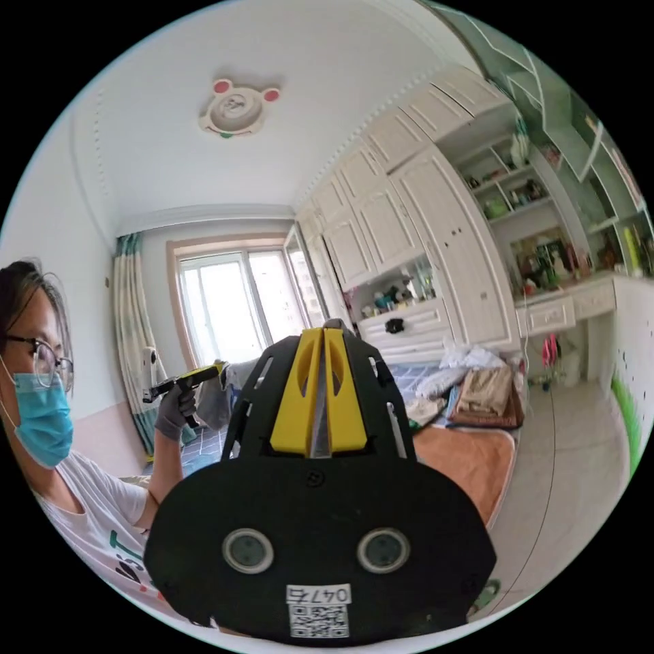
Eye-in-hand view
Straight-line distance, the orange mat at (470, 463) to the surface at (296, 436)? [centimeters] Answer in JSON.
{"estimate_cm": 99.5}

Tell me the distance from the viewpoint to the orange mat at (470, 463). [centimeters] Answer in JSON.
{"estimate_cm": 59.2}

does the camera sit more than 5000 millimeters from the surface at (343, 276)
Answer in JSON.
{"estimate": false}

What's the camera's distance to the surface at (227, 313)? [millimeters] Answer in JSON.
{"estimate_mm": 2542}

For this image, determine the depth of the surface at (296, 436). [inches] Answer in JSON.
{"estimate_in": 2.4}

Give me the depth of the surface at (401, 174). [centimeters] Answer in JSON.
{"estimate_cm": 137.9}

